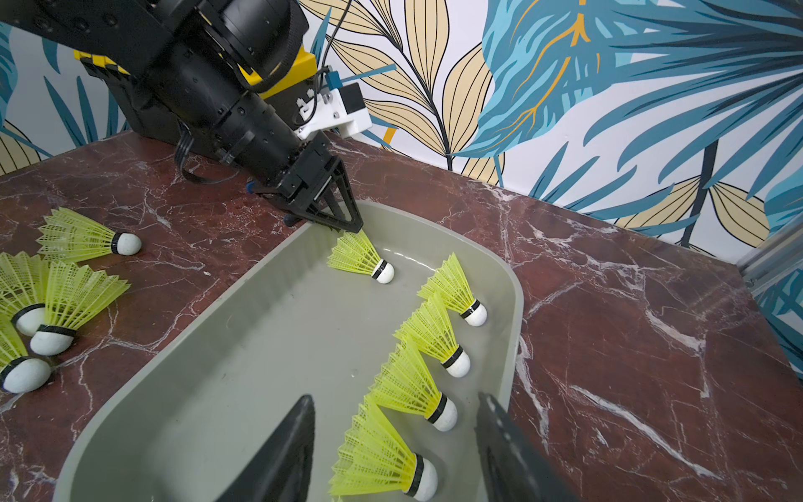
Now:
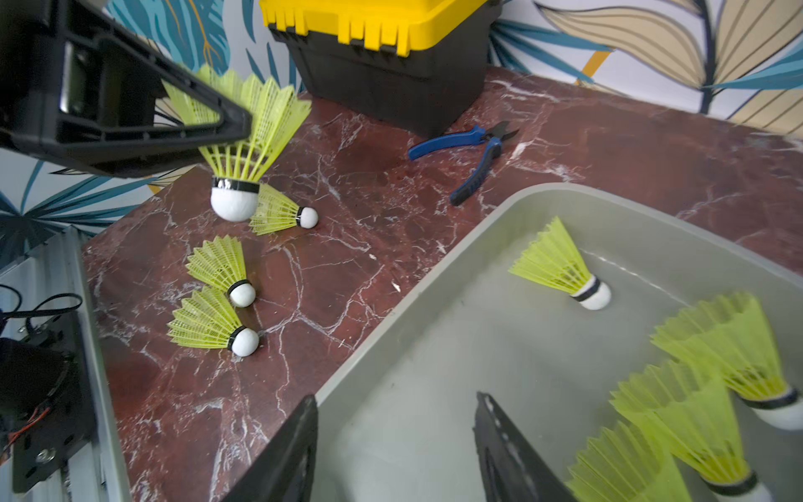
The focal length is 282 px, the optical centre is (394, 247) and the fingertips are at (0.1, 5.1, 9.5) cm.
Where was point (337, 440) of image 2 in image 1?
[157, 439]
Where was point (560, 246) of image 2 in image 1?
[359, 240]
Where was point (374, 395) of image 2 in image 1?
[203, 386]
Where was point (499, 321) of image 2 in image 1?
[319, 303]
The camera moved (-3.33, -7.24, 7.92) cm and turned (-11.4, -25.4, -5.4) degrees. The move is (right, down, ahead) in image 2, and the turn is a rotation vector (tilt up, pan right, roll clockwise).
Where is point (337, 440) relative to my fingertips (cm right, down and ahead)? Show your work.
In image 1: (157, 439)
Lens distortion: small
Corrected for the turn = (157, 439) rotated by (11.4, 25.4, 5.4) degrees = (322, 325)
Disparity in y = 325 - 440 = -115 px
Pixels from centre = 325 - 247 = 78 px
Depth = (focal length * move down - pixels from centre * move ahead) / disparity = (282 * (-7.24) - 78 * 7.92) / (-115) = (-2041.68 - 617.76) / (-115) = -2659.44 / (-115) = 23.1 cm
Right of the camera ~ -4.7 cm
Down from the camera ~ 14.7 cm
From the fingertips = (right, down, depth) - fingertips = (-4.7, 14.7, 23.1) - (0.1, 5.1, 9.5) = (-4.8, 9.6, 13.6) cm
Would closing now pinch that exact spot? no
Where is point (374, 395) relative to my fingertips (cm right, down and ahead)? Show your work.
In image 1: (203, 386)
Lens distortion: small
Corrected for the turn = (203, 386) rotated by (11.4, 25.4, 5.4) degrees = (350, 296)
Disparity in y = 296 - 395 = -99 px
Pixels from centre = 296 - 247 = 49 px
Depth = (focal length * move down - pixels from centre * move ahead) / disparity = (282 * (-7.24) - 49 * 7.92) / (-99) = (-2041.68 - 388.08) / (-99) = -2429.76 / (-99) = 24.5 cm
Right of the camera ~ -1.8 cm
Down from the camera ~ 11.9 cm
From the fingertips = (right, down, depth) - fingertips = (-1.8, 11.9, 24.5) - (0.1, 5.1, 9.5) = (-1.9, 6.8, 15.0) cm
Would closing now pinch that exact spot? no
